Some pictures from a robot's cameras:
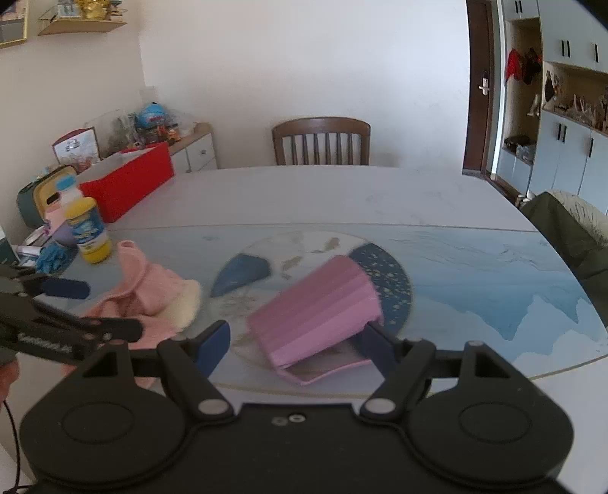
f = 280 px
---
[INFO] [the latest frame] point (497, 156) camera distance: 2338 millimeters
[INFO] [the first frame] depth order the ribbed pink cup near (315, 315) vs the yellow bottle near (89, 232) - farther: the yellow bottle
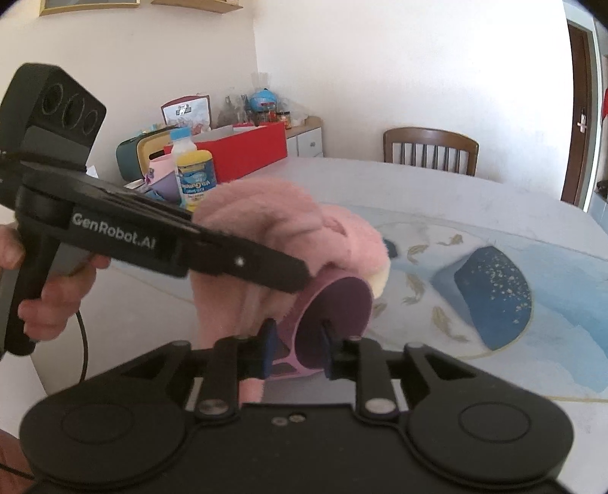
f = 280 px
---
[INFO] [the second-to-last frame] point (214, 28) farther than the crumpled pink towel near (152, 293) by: 697 millimeters
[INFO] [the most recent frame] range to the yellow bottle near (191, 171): 431 millimeters
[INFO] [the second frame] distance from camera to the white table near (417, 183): 557 millimeters
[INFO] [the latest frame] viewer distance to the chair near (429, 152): 1180 millimeters
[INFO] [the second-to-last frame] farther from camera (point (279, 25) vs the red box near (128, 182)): point (279, 25)
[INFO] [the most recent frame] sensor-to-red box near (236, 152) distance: 634 millimeters
